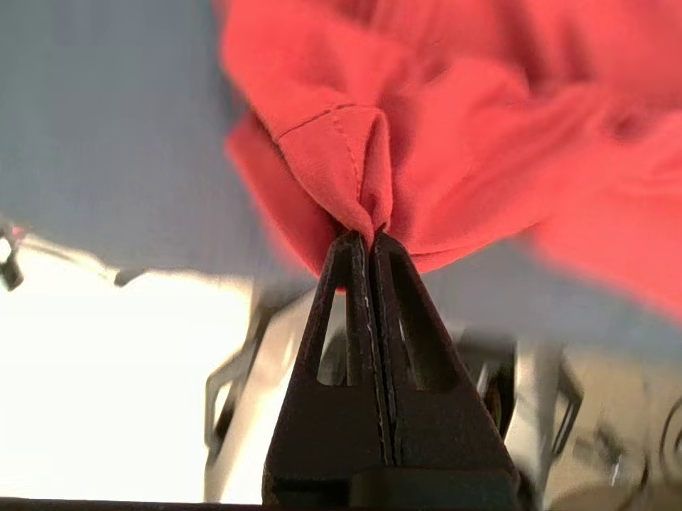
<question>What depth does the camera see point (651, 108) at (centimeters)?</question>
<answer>Estimated at 20.2 cm.</answer>
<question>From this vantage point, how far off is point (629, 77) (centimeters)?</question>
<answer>I'd estimate 19.7 cm.</answer>
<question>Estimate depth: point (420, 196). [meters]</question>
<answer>0.171 m from the camera.</answer>
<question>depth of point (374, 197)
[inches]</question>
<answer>The depth is 5.8 in.</answer>
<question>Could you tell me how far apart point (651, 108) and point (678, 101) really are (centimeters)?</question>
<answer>About 1.1 cm apart.</answer>
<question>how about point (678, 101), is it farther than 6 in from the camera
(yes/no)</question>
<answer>Yes.</answer>
